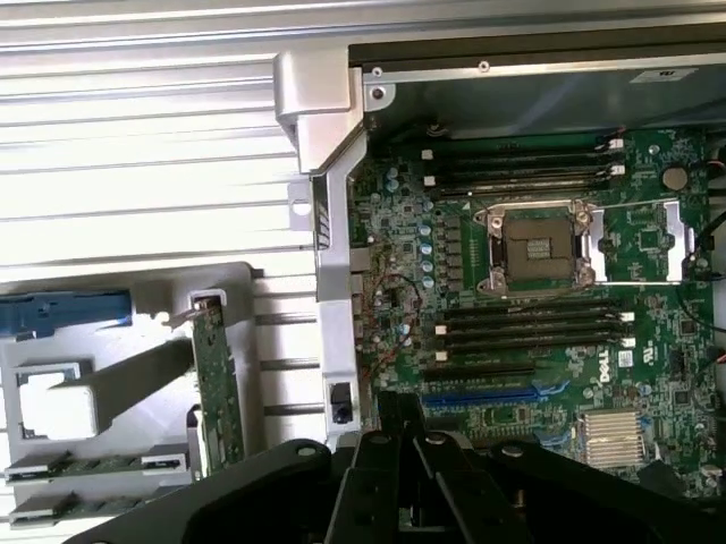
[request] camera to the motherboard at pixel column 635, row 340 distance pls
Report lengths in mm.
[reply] I'd estimate 364 mm.
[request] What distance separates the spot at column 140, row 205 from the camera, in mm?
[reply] Somewhere near 375 mm.
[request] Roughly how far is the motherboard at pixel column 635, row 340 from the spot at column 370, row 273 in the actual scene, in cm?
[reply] That's roughly 22.5 cm.
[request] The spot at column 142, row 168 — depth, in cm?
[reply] Depth: 37.3 cm.
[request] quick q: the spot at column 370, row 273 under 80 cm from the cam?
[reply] yes
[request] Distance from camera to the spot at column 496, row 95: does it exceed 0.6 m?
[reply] no
